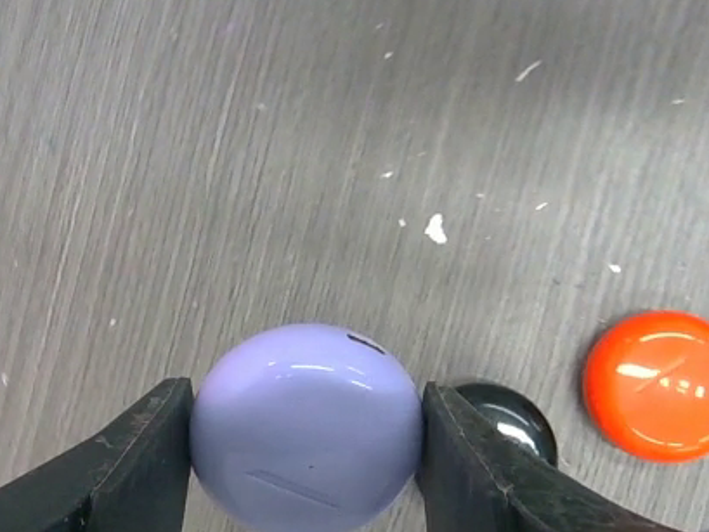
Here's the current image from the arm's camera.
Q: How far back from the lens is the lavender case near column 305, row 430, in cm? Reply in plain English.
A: The distance from the camera to the lavender case near column 305, row 430 comes out to 12.8 centimetres.
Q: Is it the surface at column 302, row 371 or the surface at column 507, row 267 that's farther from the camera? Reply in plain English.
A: As for the surface at column 302, row 371 and the surface at column 507, row 267, the farther away is the surface at column 507, row 267.
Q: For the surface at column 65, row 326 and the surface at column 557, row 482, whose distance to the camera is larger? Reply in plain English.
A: Of the surface at column 65, row 326 and the surface at column 557, row 482, the camera is farther from the surface at column 65, row 326.
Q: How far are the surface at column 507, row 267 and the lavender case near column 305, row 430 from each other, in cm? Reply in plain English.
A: The lavender case near column 305, row 430 lies at a distance from the surface at column 507, row 267 of about 13.8 centimetres.
